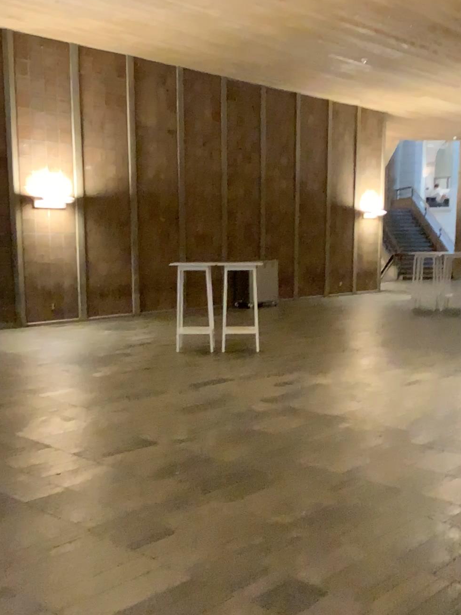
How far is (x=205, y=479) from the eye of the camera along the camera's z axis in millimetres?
4618

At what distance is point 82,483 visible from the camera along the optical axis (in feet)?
14.9

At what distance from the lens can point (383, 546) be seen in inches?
144

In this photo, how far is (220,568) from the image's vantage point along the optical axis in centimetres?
344

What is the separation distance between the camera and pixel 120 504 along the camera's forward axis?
4.22m

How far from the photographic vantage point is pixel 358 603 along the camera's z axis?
3.08 m

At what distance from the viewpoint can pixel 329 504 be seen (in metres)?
4.23
